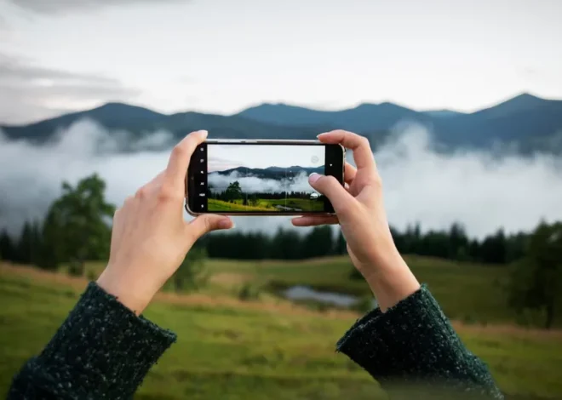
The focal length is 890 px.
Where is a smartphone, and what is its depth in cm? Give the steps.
Location: (260, 177)
Opposite edges: (186, 182), (342, 172)
Span in pixels = √((342 - 186)² + (182 - 172)²) = 156 px
Real span ≈ 14.5 cm
Depth = focal length × real span / span in pixels = 890 × 14.5 / 156 = 82.7 cm
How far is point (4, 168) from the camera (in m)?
1.25
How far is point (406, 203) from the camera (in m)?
1.21
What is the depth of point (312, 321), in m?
1.22
